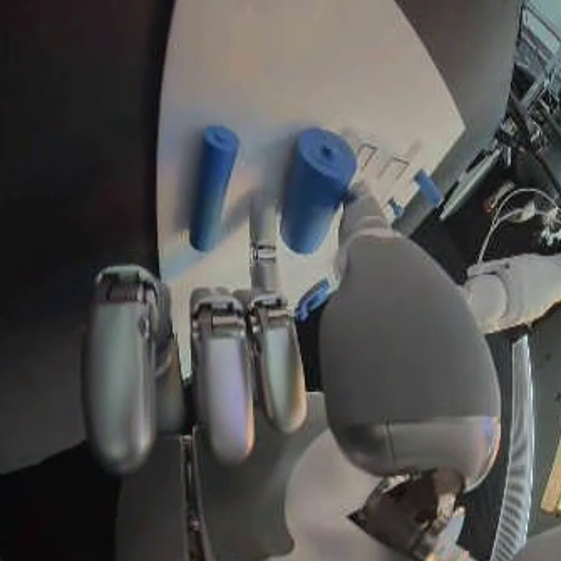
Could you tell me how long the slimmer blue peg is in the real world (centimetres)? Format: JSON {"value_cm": 4.8}
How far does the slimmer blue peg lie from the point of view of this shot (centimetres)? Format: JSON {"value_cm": 8.0}
